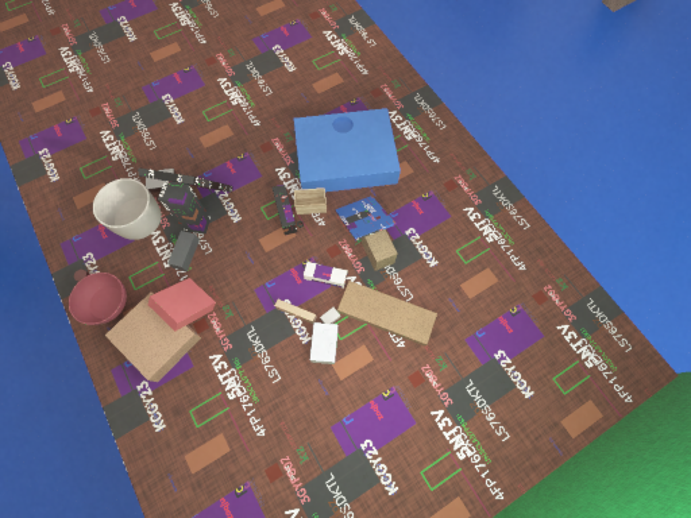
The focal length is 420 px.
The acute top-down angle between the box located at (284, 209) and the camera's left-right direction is 74 deg.
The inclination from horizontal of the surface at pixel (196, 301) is 39 deg.
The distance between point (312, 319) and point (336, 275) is 97 mm.
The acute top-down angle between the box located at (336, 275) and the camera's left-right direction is 13 deg.
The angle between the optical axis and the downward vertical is 21 deg.
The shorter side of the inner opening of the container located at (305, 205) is 35 mm.
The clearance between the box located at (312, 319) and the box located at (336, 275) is 63 mm.
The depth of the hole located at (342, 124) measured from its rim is 14 mm.
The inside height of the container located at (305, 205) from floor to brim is 35 mm.
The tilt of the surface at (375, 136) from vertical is 90 deg.
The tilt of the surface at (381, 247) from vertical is 90 deg.
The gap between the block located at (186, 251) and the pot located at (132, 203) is 63 mm.
